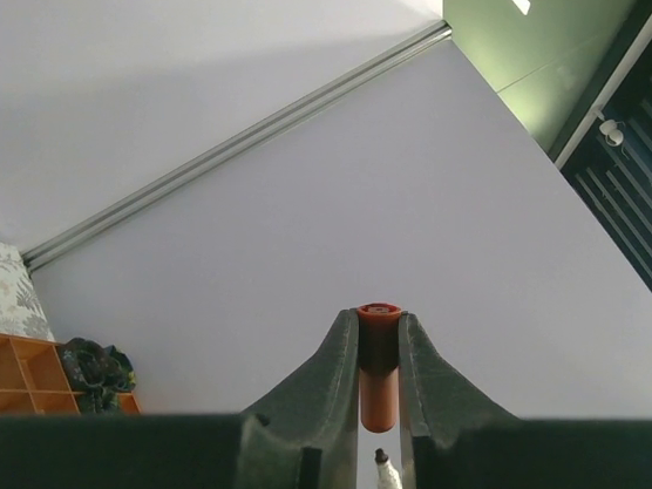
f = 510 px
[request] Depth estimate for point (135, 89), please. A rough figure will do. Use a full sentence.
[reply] The distance from the camera to point (135, 89) is 81 cm.
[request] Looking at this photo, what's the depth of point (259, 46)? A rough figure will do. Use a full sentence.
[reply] From the lens, point (259, 46) is about 85 cm away.
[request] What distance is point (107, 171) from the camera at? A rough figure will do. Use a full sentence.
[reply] The z-distance from the camera to point (107, 171) is 94 cm.
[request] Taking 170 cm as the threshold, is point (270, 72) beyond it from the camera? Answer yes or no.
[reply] no
